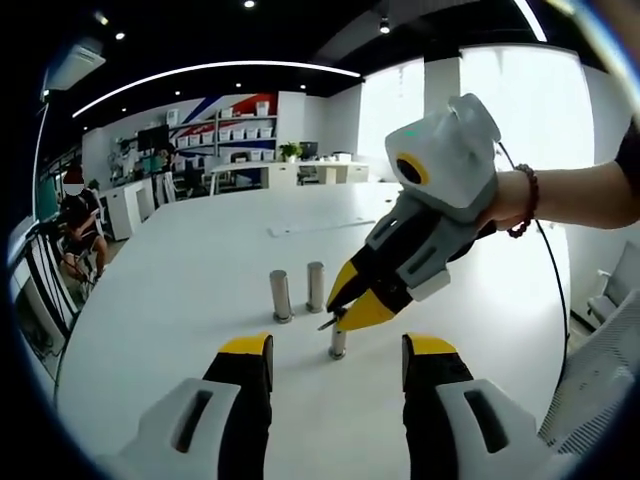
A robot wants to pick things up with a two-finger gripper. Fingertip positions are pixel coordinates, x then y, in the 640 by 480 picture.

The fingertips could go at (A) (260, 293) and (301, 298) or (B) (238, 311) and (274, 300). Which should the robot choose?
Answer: A

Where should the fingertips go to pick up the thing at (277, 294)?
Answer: [[262, 297], [297, 294]]

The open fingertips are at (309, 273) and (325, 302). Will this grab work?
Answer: Yes

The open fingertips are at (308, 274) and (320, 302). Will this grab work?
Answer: Yes

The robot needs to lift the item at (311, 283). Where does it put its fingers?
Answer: [[297, 283], [334, 290]]

